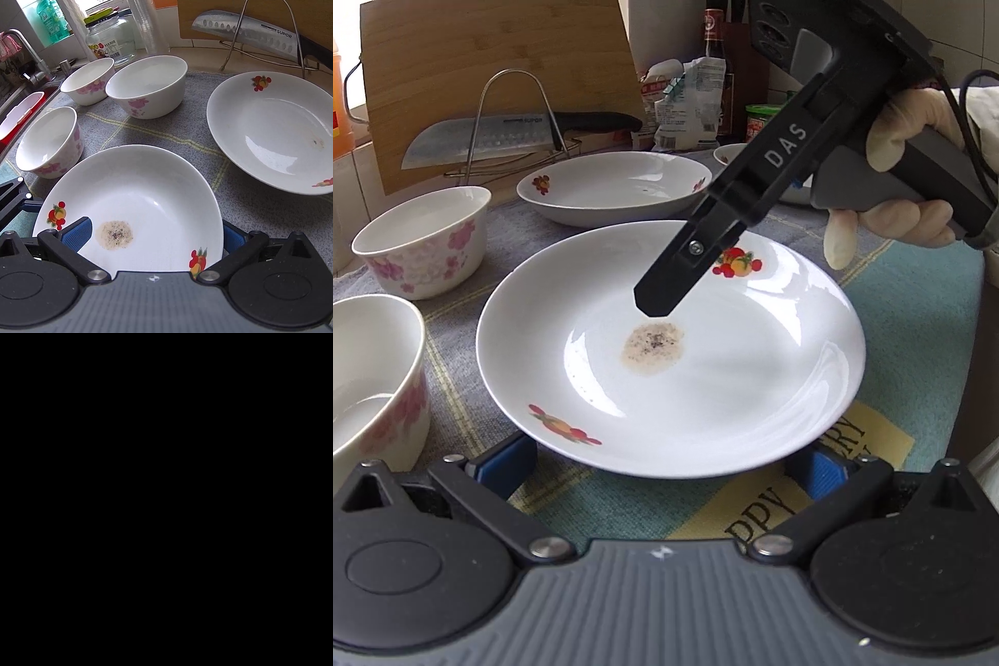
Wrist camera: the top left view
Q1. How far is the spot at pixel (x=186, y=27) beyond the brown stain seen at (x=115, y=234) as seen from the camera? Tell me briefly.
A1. I'd say 4.3 inches.

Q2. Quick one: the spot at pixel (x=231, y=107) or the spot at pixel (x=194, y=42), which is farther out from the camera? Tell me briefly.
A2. The spot at pixel (x=194, y=42) is deeper.

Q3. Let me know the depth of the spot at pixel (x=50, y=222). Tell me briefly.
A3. Roughly 6.5 inches from the viewpoint.

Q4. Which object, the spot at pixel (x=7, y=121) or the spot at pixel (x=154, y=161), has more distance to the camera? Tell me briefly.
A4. It would be the spot at pixel (x=7, y=121).

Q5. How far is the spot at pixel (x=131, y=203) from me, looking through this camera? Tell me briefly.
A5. About 6.8 inches.

